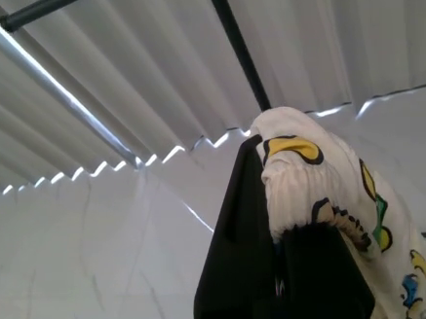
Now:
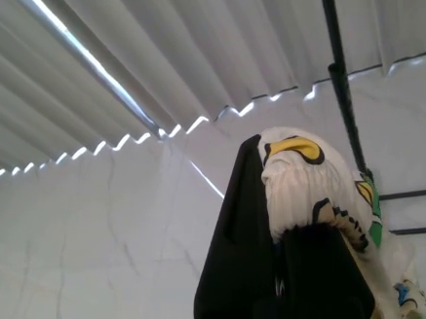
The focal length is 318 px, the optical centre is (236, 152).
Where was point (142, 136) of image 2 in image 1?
[119, 164]
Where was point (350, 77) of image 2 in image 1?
[321, 114]
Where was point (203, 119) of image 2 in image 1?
[179, 148]
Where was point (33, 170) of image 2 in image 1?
[12, 192]
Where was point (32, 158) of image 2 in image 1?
[11, 181]
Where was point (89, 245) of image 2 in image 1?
[58, 275]
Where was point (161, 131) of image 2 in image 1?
[137, 160]
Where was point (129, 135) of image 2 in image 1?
[106, 163]
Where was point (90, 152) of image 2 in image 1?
[68, 177]
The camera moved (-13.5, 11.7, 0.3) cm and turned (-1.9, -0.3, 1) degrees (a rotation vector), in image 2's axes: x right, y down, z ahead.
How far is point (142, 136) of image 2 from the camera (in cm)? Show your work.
Same point in image 1: (119, 164)
Lens distortion: small
Corrected for the turn = (119, 164) rotated by (1.9, 0.3, -1) degrees = (121, 155)
Parallax in x = 121 - 142 = -21 px
Pixels from centre = 121 - 236 = -115 px
Depth = (focal length * move right - pixels from centre * move ahead) / parallax = (318 * (-13.5) - (-115) * 0.3) / (-21) = (-4293 - (-34.5)) / (-21) = -4258.5 / (-21) = 202.8 cm
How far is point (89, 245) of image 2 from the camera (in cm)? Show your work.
Same point in image 1: (58, 275)
Lens distortion: small
Corrected for the turn = (58, 275) rotated by (1.9, 0.3, -1) degrees = (64, 266)
Parallax in x = 64 - 89 = -25 px
Pixels from centre = 64 - 236 = -172 px
Depth = (focal length * move right - pixels from centre * move ahead) / parallax = (318 * (-13.5) - (-172) * 0.3) / (-25) = (-4293 - (-51.6)) / (-25) = -4241.4 / (-25) = 169.7 cm
